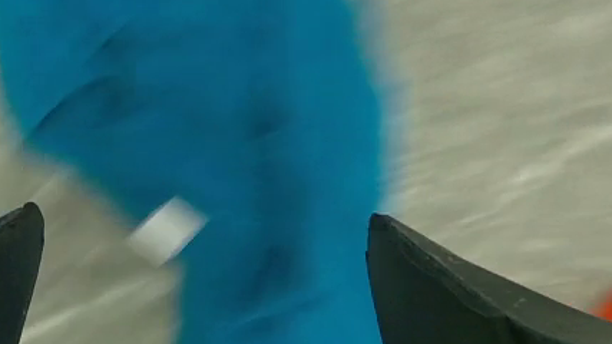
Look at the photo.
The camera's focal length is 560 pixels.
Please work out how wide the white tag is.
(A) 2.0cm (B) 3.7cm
(B)
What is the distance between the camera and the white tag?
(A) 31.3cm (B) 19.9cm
(A)
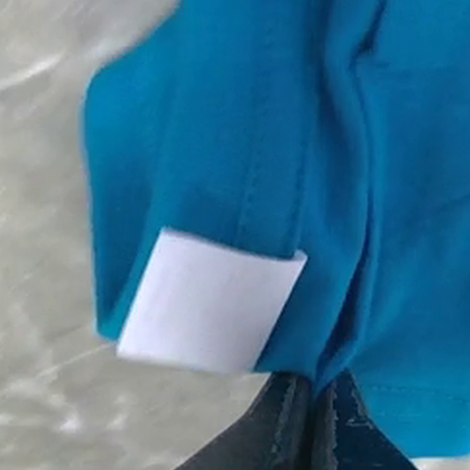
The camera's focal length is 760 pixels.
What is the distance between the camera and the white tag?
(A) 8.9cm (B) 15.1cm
(B)
